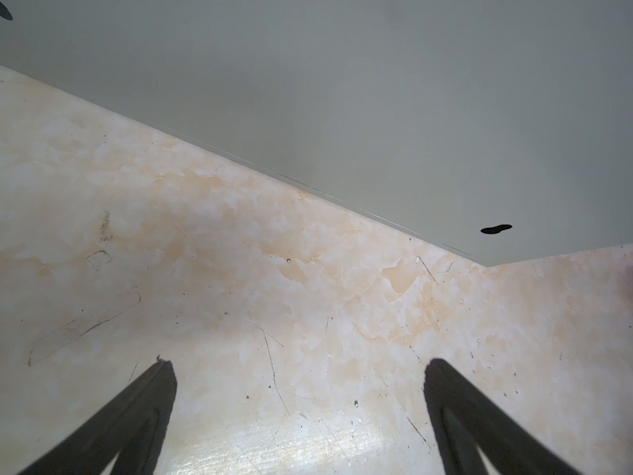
Query: depth of the point at column 36, row 59
Give it in cm.
Result: 16.8 cm.
Query: depth of the point at column 539, row 171
Give it in cm.
Result: 17.2 cm.
Query: depth of the point at column 243, row 16
Give it in cm.
Result: 11.8 cm.
Query: depth of the point at column 194, row 376
Give it in cm.
Result: 18.9 cm.
Query: depth of the point at column 421, row 56
Give it in cm.
Result: 12.2 cm.
Query: depth of the point at column 254, row 228
Give it in cm.
Result: 23.1 cm.
Query: How far does the point at column 505, row 399 lie from the point of view of this shot, in cm?
Result: 29.2 cm.
